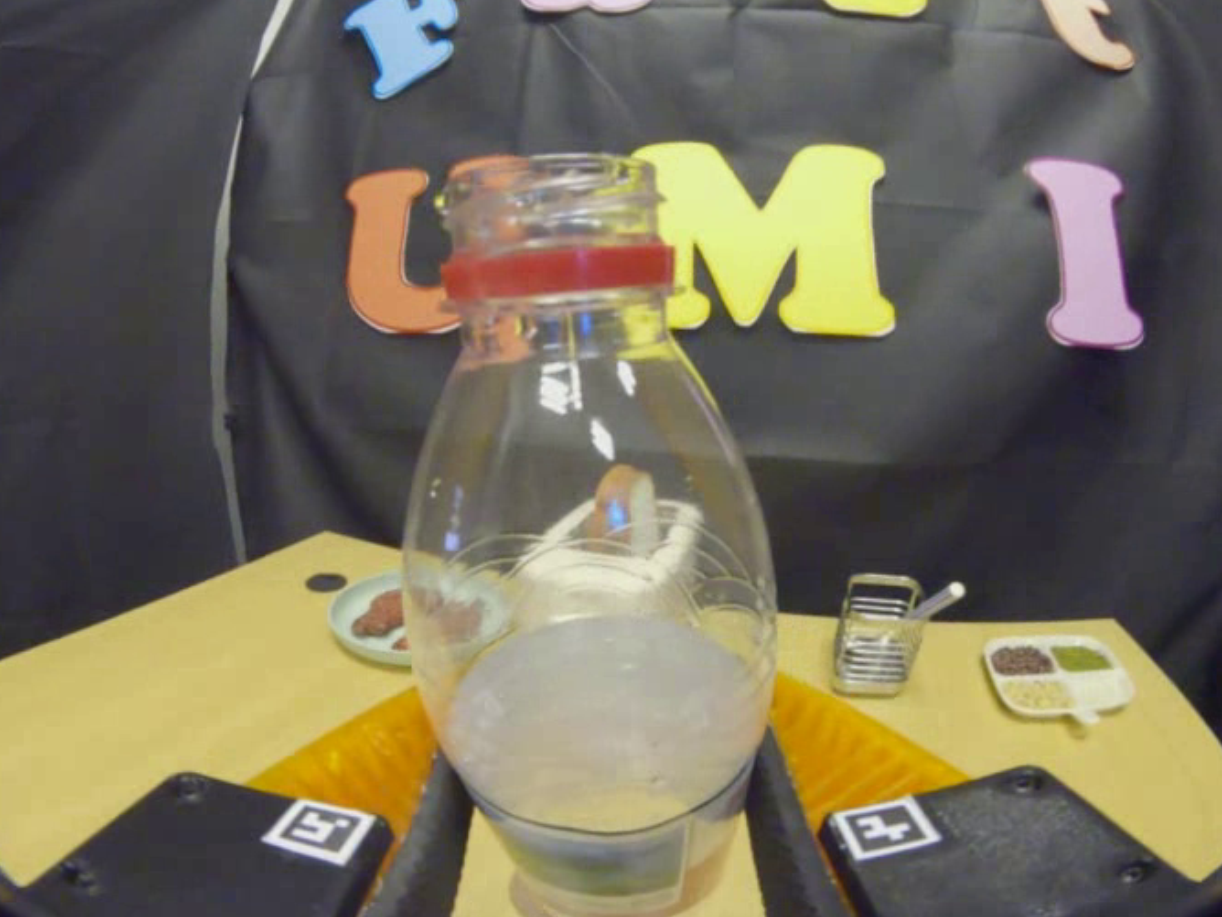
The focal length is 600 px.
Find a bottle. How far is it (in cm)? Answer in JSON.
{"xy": [582, 544], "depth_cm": 8.2}
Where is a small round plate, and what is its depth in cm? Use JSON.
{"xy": [346, 608], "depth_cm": 59.5}
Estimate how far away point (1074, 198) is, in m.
0.528
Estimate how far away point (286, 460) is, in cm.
96.6
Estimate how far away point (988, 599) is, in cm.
62.4
